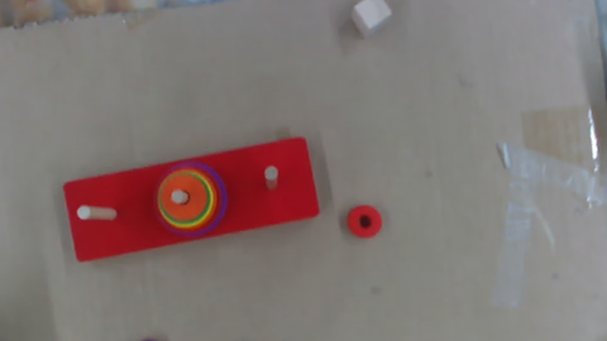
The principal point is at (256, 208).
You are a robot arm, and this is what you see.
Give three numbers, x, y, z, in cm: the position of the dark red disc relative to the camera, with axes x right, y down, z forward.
[8.1, 0.9, 42.1]
